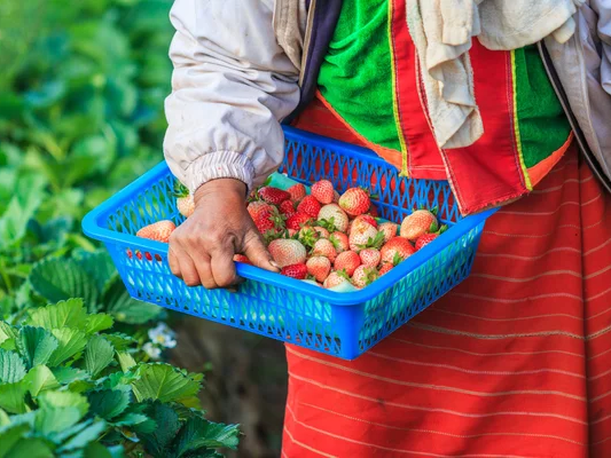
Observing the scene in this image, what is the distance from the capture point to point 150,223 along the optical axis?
4.47m

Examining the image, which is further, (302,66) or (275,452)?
(275,452)

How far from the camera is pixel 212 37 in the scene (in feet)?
12.9

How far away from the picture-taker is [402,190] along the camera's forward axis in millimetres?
4530

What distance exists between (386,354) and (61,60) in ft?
18.1

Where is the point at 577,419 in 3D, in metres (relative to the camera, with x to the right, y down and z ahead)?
(0.61, 0.43, 4.52)

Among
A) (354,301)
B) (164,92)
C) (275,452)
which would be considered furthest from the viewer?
(164,92)

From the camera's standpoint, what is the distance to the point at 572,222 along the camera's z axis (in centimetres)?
438

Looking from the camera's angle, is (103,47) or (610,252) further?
(103,47)

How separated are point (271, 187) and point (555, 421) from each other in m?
0.83

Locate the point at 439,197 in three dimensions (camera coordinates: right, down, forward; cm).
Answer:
(29, -7, 438)

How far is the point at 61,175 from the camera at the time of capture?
8.05m

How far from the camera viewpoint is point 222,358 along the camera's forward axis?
6545mm

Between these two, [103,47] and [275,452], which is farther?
[103,47]

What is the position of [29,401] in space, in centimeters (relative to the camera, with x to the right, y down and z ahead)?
(-45, 28, 327)

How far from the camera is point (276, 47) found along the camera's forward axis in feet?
13.2

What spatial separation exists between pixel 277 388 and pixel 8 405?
3.29 metres

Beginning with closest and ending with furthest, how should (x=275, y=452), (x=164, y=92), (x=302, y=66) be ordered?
(x=302, y=66)
(x=275, y=452)
(x=164, y=92)

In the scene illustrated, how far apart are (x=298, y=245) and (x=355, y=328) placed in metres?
0.67

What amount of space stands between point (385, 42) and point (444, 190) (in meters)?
0.57

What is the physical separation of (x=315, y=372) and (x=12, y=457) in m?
1.77

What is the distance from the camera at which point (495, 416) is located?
460 cm

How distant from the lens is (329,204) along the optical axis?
4.49 metres
